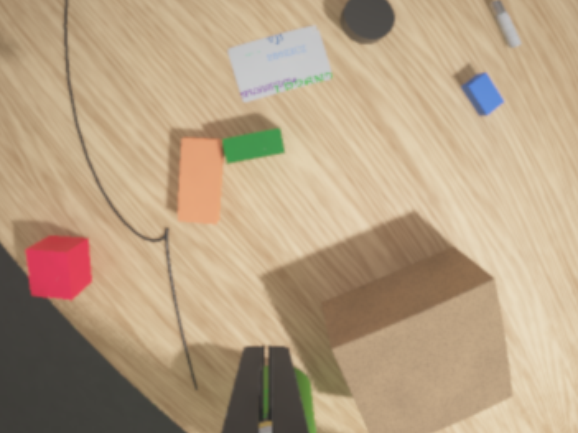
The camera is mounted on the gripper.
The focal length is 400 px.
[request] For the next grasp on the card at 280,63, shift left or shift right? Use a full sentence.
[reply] The card at 280,63 is positioned to the gripper's right.
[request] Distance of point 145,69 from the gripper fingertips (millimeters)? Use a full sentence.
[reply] The distance separating point 145,69 from the fingertips is 324 millimeters.
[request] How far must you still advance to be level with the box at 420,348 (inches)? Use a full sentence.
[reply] Projected onto the approach axis, the distance from the fingertips to the box at 420,348 comes to 6.9 inches.
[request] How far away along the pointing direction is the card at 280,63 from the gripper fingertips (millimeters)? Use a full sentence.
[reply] The forward distance from the fingertips along the approach axis to the card at 280,63 is 269 millimeters.
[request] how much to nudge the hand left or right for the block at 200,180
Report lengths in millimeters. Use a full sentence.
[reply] The TCP must translate sideways to align with the block at 200,180, by 62 millimeters left.
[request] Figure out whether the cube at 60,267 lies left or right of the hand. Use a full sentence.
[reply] In the photo, the cube at 60,267 is found to the left of the gripper.
